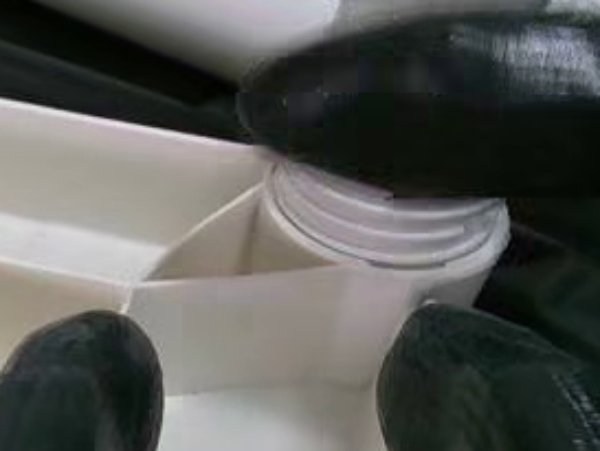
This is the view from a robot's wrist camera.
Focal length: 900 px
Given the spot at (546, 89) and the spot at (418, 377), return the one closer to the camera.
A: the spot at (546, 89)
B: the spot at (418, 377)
B: the spot at (418, 377)

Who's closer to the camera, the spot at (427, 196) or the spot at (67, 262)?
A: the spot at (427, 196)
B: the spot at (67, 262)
A: the spot at (427, 196)

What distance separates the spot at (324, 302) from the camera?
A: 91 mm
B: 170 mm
B: 170 mm

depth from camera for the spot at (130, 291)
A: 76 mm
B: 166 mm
B: 166 mm

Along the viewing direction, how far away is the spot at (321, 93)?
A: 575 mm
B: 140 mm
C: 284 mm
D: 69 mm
B: 140 mm

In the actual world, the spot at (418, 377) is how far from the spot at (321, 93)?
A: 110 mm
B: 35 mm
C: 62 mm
C: 62 mm

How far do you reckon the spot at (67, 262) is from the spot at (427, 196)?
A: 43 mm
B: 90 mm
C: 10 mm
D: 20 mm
B: 90 mm

